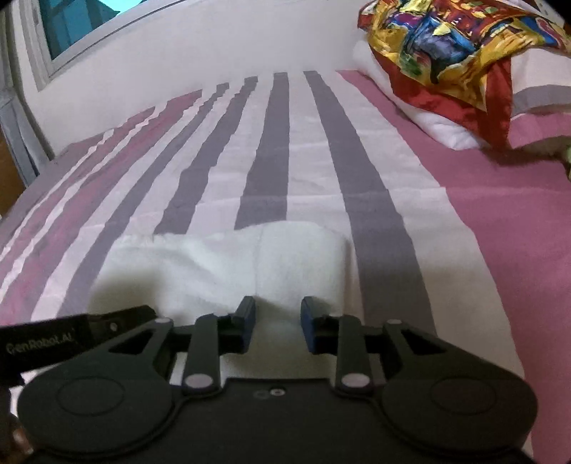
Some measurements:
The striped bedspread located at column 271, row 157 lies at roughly 34 centimeters from the camera.
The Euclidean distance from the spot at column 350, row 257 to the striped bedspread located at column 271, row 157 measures 20 centimeters.
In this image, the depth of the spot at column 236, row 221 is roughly 25 centimeters.
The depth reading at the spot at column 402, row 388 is 5 centimeters.
